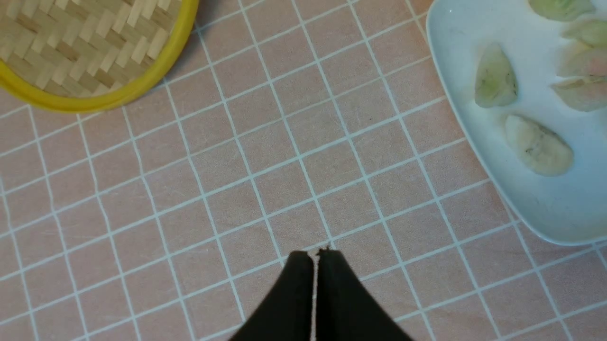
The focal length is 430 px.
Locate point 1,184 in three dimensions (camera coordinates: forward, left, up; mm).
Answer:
(427, 302, -9)

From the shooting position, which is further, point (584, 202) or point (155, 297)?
point (155, 297)

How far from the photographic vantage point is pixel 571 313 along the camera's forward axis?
0.33m

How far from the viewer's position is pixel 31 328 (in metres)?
0.40

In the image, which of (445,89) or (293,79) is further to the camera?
(293,79)

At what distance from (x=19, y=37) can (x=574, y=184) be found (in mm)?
533

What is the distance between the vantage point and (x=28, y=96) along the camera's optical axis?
0.43 m

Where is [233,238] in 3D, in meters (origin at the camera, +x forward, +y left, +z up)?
(0.382, 0.064, -0.056)

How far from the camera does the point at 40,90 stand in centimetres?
42.9

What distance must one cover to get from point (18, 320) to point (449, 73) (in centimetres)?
45.1

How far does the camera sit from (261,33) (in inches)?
16.16

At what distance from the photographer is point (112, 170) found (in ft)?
1.35

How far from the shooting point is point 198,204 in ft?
1.29

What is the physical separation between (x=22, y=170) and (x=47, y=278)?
11.1cm

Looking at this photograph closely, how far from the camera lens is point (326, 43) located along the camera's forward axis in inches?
15.69

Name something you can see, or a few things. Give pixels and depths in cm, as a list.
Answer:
- plate (546, 208): 33.6 cm

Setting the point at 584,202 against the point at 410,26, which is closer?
the point at 584,202

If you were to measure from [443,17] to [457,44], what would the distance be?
26 millimetres
